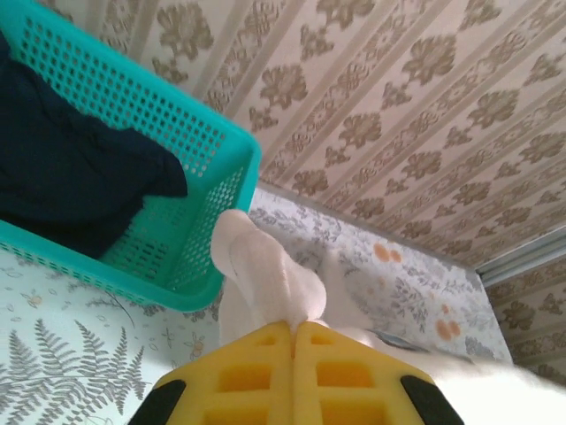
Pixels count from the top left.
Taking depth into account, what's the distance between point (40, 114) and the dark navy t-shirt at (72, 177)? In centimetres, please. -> ~9.1 centimetres
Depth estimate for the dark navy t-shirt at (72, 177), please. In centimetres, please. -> ~36.2 centimetres
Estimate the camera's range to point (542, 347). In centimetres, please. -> ~72.7 centimetres
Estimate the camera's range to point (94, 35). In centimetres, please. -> ~41.6 centimetres
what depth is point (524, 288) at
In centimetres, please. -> ~79.7 centimetres
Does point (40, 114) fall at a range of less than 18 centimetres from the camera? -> No
